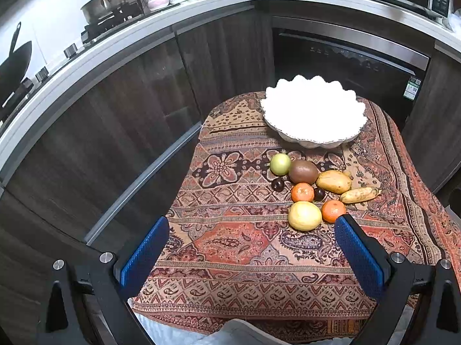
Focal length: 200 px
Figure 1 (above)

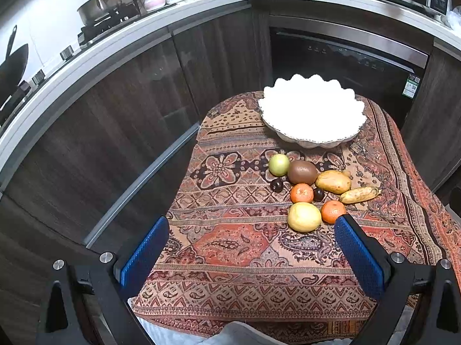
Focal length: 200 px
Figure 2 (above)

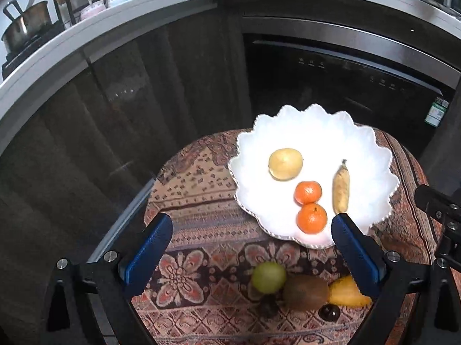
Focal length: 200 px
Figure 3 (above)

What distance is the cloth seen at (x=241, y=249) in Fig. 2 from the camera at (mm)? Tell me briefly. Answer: Its depth is about 338mm.
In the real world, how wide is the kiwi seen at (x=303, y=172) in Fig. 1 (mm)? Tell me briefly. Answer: That'd be about 64mm.
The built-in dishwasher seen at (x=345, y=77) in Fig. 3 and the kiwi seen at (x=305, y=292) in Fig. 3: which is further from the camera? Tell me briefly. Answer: The built-in dishwasher is the more distant one.
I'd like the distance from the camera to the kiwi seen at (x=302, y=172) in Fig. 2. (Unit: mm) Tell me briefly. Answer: About 387mm from the camera.
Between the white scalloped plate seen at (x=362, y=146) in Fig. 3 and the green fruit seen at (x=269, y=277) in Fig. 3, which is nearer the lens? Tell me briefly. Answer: Closer: the green fruit
